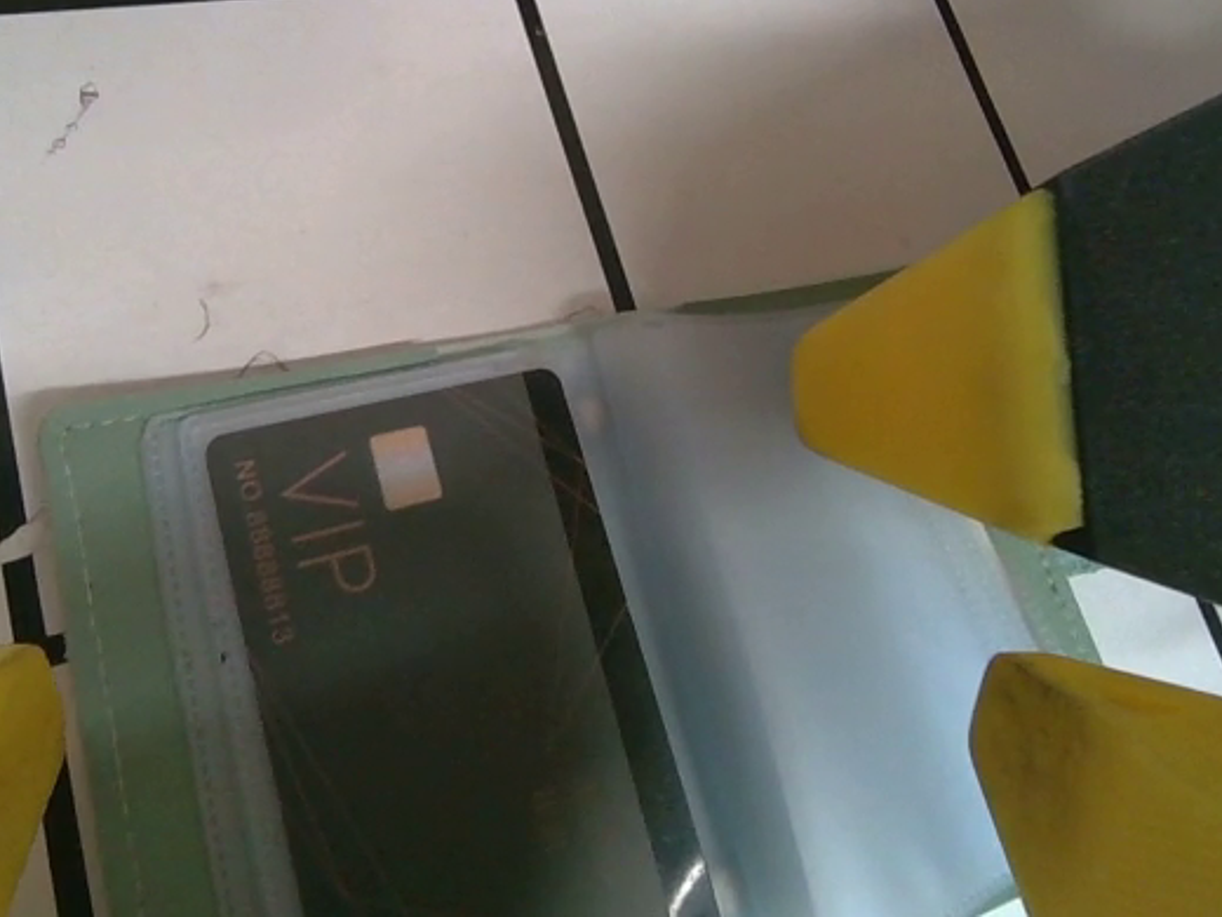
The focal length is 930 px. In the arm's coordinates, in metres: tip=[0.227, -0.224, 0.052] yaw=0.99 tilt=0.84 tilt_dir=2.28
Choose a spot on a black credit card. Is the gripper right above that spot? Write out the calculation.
Black credit card: at (473, 765)
Where the gripper would land: (433, 691)
Error right in the picture ≈ 0.005 m
Error up in the picture ≈ -0.010 m
Picture right, in the arm's axes = (cos(yaw), sin(yaw)) = (cos(0.99), sin(0.99)) = (0.549, 0.836)
Picture up, in the arm's axes = (-sin(yaw), cos(yaw)) = (-0.836, 0.549)
Move = error right × picture right + error up × picture up = 0.005 × (0.549, 0.836) + (-0.010) × (-0.836, 0.549) = (0.011, -0.001) m
Goal = tip + move = (0.227, -0.224) + (0.011, -0.001) = (0.238, -0.225) m
Distance to move = √(0.011² + (-0.001)²) = 0.011 m
Lined up (within 0.02 m)? 0.011 < 0.02, so yes
